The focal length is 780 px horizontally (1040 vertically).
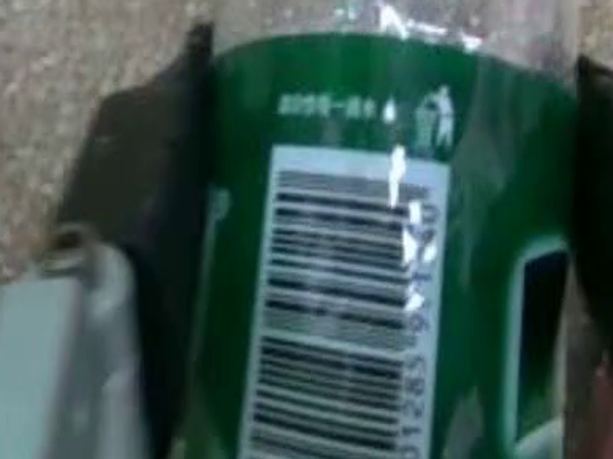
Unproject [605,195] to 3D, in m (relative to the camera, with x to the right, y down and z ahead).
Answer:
(0.042, -0.004, 0.108)

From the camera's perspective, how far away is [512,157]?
0.10m

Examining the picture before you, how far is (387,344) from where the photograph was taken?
94mm

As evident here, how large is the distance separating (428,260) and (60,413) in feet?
0.15

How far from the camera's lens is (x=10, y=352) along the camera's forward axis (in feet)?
0.23

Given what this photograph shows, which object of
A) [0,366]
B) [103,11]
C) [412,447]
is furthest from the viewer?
[103,11]

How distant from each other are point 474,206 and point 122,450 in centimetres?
4.7

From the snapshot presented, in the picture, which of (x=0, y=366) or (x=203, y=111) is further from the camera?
(x=203, y=111)

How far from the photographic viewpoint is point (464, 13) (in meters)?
0.10

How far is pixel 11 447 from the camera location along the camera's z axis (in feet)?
0.21

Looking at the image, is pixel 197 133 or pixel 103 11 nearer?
pixel 197 133

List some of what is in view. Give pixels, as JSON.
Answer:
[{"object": "clear bottle", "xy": [392, 159]}]

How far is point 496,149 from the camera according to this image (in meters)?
0.10

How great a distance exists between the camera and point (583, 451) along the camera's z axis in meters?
0.15

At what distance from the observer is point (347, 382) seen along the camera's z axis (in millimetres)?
94

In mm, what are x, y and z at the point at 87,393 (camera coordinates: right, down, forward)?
(-21, 12, 76)

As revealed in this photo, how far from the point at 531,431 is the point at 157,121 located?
2.23 inches
